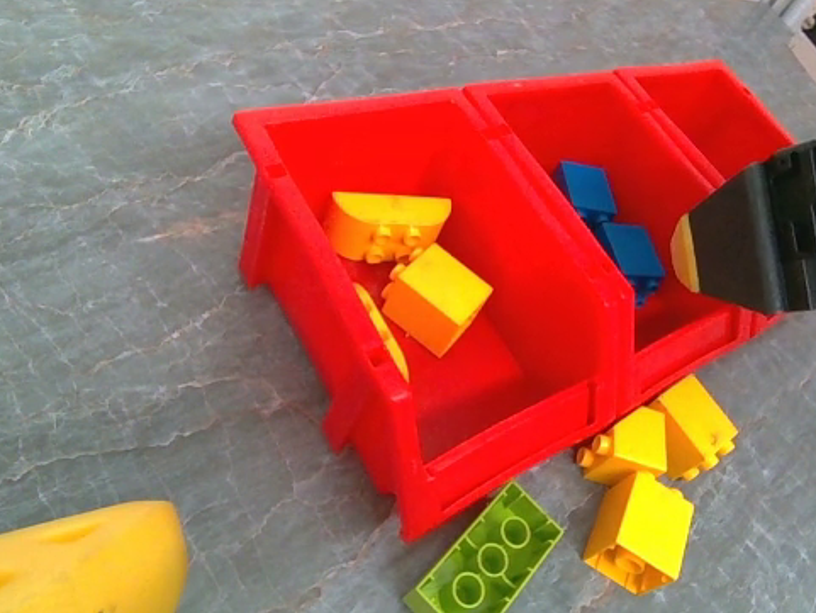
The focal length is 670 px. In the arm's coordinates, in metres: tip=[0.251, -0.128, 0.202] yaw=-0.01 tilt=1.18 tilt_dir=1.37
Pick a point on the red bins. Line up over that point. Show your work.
Red bins: at (523, 437)
Where the gripper would land: below the image
Error right in the image ≈ 0.076 m
Error up in the image ≈ 0.099 m
Image right, in the arm's axes = (cos(yaw), sin(yaw)) = (cos(-0.01), sin(-0.01)) = (1.000, -0.010)
Image up, in the arm's axes = (-sin(yaw), cos(yaw)) = (0.010, 1.000)
Move = error right × image right + error up × image up = 0.076 × (1.000, -0.010) + 0.099 × (0.010, 1.000) = (0.077, 0.098) m
Goal = tip + move = (0.251, -0.128) + (0.077, 0.098) = (0.328, -0.030) m
Distance to move = √(0.077² + 0.098²) = 0.125 m
Lined up to begin with (within 0.02 m)? 0.125 ≥ 0.02, so no
